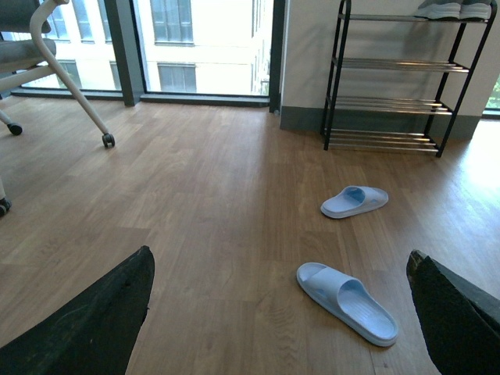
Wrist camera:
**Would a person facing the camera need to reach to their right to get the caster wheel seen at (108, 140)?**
yes

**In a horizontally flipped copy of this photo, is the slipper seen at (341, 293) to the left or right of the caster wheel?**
left

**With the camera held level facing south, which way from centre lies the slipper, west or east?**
west

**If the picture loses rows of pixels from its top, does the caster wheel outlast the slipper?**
no

